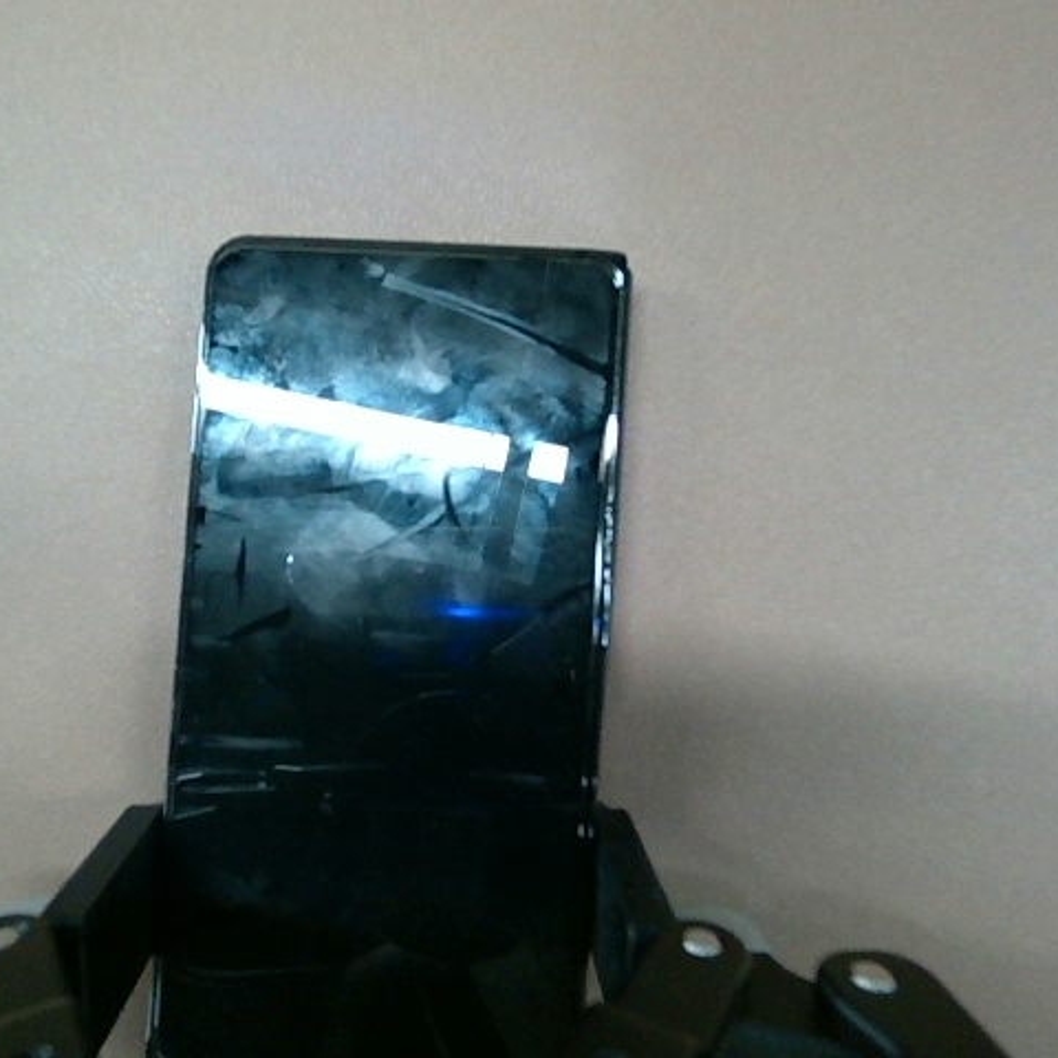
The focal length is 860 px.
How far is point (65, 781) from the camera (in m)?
0.155
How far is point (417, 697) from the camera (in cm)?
13.9
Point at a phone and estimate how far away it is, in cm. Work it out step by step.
Pixel: (402, 538)
Edge pixels: (179, 642), (603, 667)
Apparent span = √((603 − 179)² + (667 − 642)²) = 425 px
Actual span ≈ 7.0 cm
Distance from the camera = focal length × actual span / apparent span = 860 × 7.0 / 425 = 14.2 cm
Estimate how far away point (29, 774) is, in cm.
15.6
